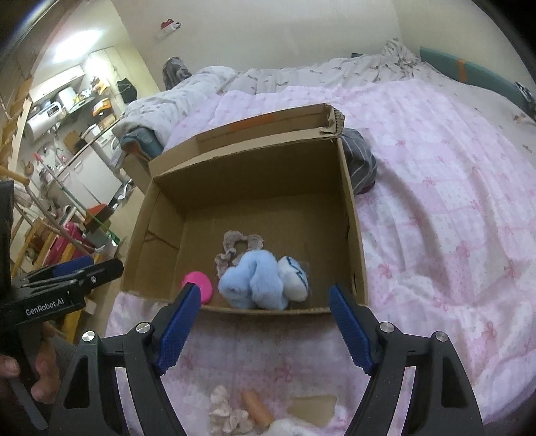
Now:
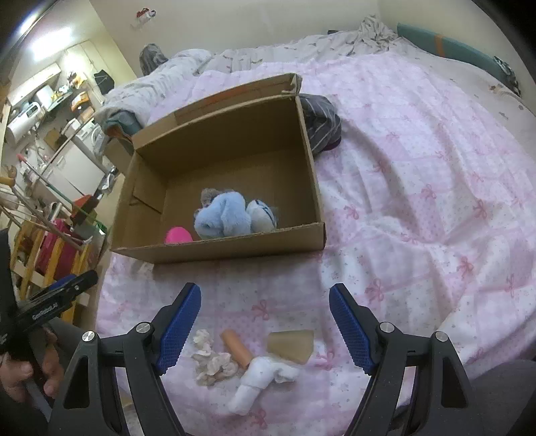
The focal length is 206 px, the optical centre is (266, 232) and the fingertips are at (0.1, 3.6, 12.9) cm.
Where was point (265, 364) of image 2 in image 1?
[285, 428]
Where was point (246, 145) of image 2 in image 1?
[276, 186]
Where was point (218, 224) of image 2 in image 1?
[246, 289]
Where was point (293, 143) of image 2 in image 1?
[328, 189]
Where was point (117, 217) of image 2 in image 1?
[130, 252]
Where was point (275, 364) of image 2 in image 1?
[295, 428]
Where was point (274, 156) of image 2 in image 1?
[306, 201]
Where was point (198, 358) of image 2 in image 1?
[216, 417]
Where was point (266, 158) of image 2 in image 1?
[297, 202]
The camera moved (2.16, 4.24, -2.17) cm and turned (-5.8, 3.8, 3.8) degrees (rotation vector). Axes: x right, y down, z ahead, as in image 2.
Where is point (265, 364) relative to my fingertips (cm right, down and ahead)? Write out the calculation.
Match in image 1: (285, 428)
Lens distortion: too large to triangulate
Depth by eye ≈ 16.4 cm
Right of the camera ≈ 0.0 cm
Down from the camera ≈ 12.3 cm
Offset = (right, down, depth) - fingertips = (0.0, 12.3, 16.4) - (0.1, 3.6, 12.9) = (-0.1, 8.7, 3.5) cm
Between the fingers? no
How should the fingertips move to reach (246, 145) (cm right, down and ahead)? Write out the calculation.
Match in image 1: (276, 186)
Lens distortion: too large to triangulate
Depth by eye ≈ 30.9 cm
Right of the camera ≈ -3.2 cm
Down from the camera ≈ -13.9 cm
Offset = (right, down, depth) - fingertips = (-3.2, -13.9, 30.9) - (0.1, 3.6, 12.9) = (-3.3, -17.5, 18.0) cm
Between the fingers? no
